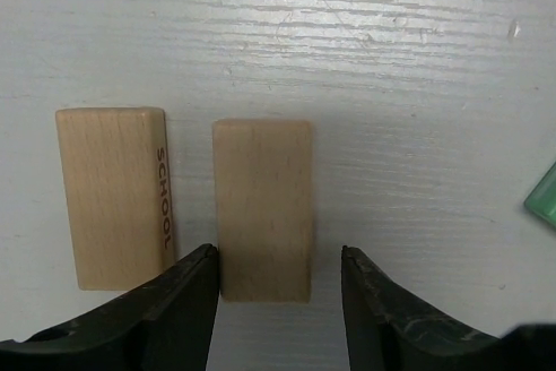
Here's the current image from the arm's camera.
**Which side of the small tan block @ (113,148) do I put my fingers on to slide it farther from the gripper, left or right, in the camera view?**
right

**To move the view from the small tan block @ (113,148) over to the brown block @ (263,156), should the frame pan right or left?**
right

